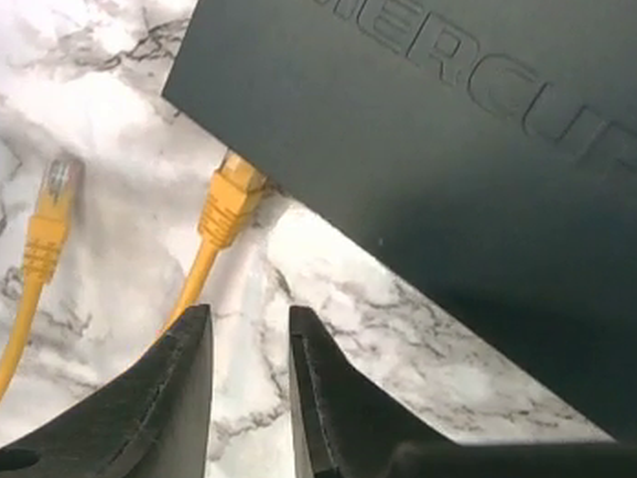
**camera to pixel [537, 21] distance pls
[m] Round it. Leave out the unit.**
0.14

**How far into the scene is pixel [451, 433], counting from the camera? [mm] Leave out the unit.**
204

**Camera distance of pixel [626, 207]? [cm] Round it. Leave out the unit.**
14

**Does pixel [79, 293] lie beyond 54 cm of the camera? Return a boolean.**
False

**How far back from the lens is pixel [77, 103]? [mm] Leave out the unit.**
246

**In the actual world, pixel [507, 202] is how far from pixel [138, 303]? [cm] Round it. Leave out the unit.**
15

